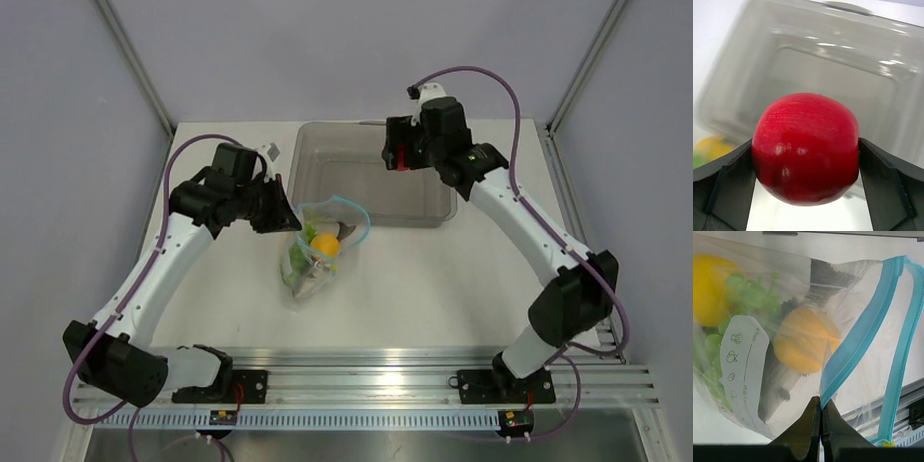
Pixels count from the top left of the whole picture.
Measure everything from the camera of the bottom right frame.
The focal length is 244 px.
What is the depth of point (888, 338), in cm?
46.9
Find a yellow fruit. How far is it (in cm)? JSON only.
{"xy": [701, 285], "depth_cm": 26.1}
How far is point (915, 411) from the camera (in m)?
0.571
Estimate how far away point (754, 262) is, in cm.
31.1
